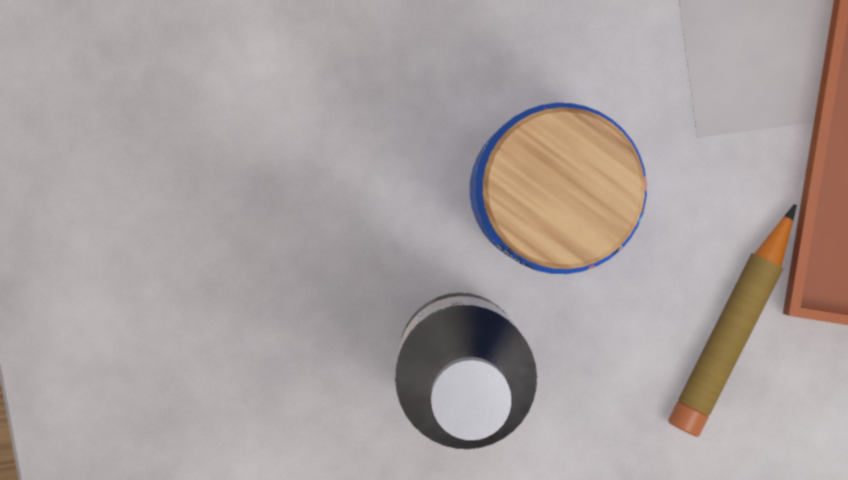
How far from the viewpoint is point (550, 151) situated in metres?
0.853

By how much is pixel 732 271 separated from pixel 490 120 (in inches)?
5.49

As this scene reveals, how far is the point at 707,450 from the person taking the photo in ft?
3.269

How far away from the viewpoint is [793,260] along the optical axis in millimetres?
987

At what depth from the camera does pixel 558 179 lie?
2.798 feet

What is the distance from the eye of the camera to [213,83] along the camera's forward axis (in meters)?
0.993

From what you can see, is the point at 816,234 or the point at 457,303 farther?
the point at 816,234

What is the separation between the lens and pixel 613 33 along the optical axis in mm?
992

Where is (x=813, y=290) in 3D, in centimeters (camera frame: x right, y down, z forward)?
(19.0, 2.5, 99.0)

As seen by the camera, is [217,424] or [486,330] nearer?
[486,330]

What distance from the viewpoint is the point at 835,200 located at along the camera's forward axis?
99.0 cm

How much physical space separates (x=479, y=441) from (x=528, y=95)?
0.215 meters

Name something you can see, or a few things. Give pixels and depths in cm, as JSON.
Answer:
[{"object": "marker", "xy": [732, 330], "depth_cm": 97.8}]

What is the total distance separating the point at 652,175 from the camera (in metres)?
0.994

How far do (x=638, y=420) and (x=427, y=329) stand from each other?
0.188m

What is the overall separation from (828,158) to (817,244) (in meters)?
0.042

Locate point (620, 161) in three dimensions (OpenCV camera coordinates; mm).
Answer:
(82, -33, 853)

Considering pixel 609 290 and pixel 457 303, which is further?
pixel 609 290
